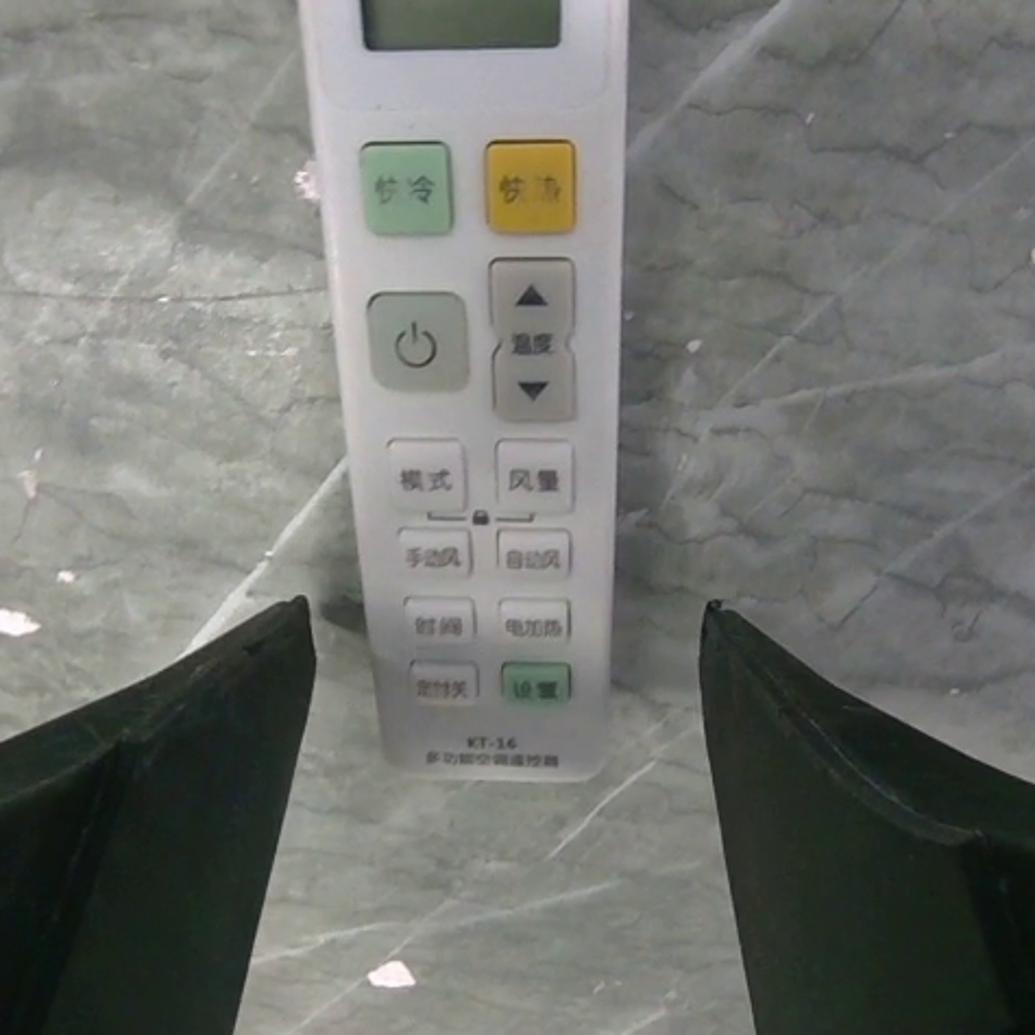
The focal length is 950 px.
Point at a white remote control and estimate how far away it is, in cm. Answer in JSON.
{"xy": [465, 77], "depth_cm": 10.2}
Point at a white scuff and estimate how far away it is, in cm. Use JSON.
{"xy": [9, 622], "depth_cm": 16.2}
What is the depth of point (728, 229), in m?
0.127
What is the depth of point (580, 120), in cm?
10.3
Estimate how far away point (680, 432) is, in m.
0.141
